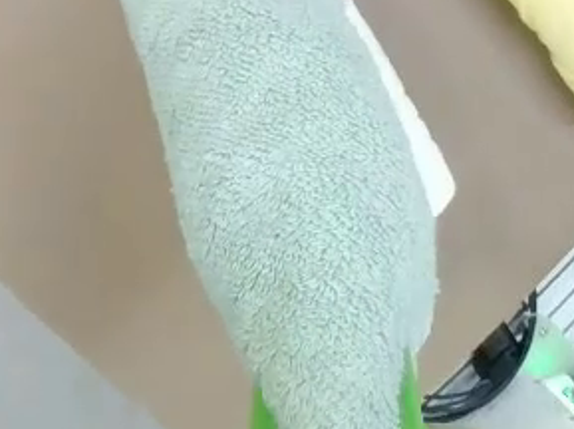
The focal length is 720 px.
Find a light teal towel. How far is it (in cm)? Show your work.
Location: (298, 195)
Endpoints: (186, 235), (414, 167)
Span in pixels = sqrt((414 - 186)^2 + (235 - 167)^2) = 238 px
Actual span: about 4.9 cm
Depth = focal length * actual span / span in pixels = 720 * 4.9 / 238 = 14.8 cm
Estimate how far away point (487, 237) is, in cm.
57.4
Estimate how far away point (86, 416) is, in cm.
146.8
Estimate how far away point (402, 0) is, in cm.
53.7
